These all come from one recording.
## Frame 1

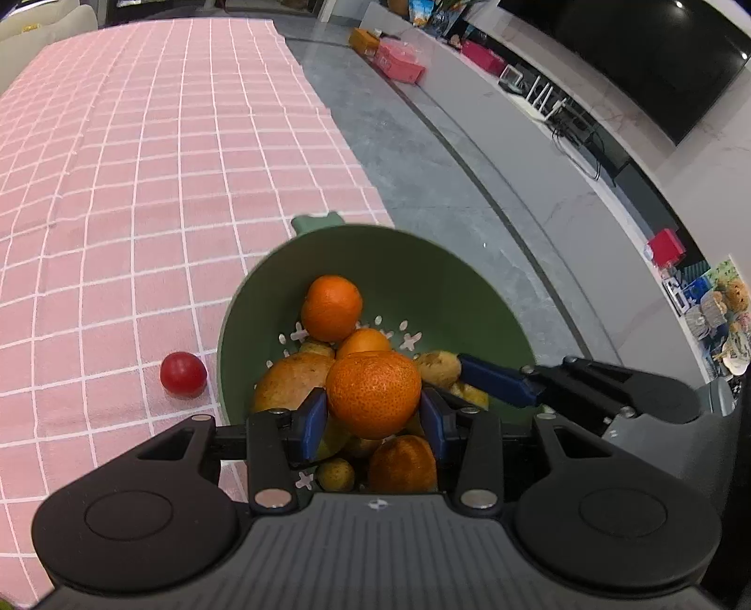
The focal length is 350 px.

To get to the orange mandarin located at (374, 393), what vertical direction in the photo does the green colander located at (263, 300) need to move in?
down

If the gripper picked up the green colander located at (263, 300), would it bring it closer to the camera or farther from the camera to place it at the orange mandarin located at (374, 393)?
closer

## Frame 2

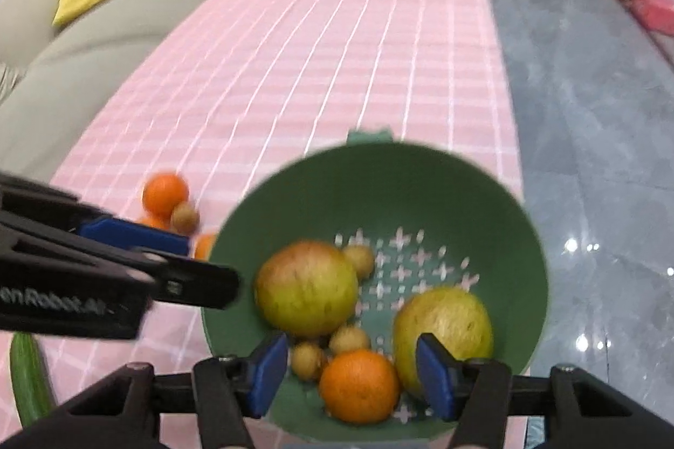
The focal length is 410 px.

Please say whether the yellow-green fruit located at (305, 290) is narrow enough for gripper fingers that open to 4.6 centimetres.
No

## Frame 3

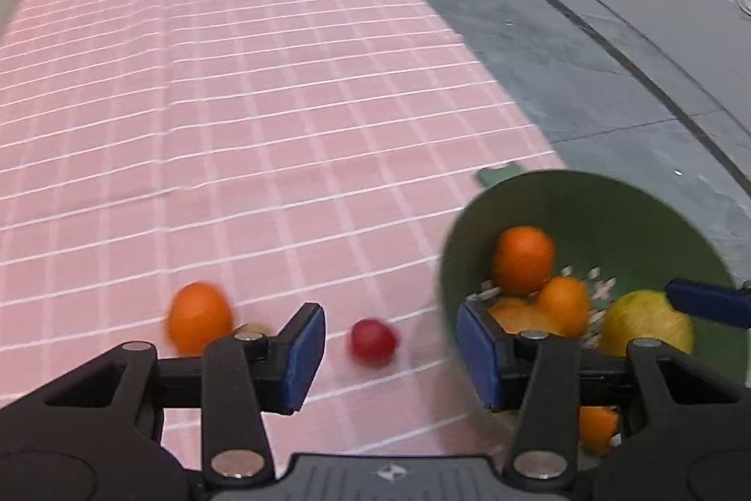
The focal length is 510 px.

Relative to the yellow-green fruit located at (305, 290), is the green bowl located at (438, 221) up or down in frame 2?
up

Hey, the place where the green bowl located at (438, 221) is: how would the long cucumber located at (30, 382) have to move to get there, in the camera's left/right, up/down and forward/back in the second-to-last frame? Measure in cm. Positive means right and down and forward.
34.3, -13.6, 4.5

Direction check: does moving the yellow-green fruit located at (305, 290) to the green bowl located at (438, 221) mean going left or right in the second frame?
right

